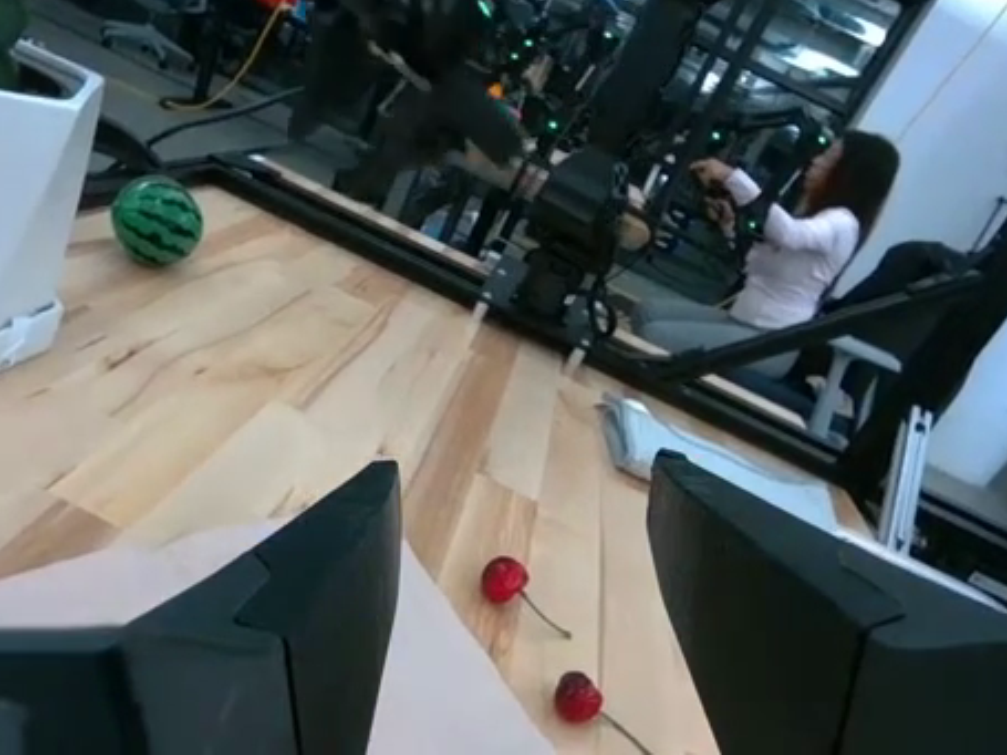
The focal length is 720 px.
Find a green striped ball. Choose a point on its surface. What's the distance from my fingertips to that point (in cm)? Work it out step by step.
Where the fingertips would meet: pixel (521, 488), depth ≈ 11.0 cm
Green striped ball: pixel (153, 204), depth ≈ 50.2 cm
Forward = object depth - fingertip depth = 50.2 - 11.0 = 39.2 cm
Right of the fingertips ≈ -22.2 cm
Down from the fingertips ≈ -13.0 cm
Total distance = √(forward² + right² + down²) = √(39.2² + (-22.2)² + (-13.0)²) = 46.9 cm
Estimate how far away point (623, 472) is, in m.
0.551
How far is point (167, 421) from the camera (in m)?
0.376
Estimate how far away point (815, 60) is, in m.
3.913
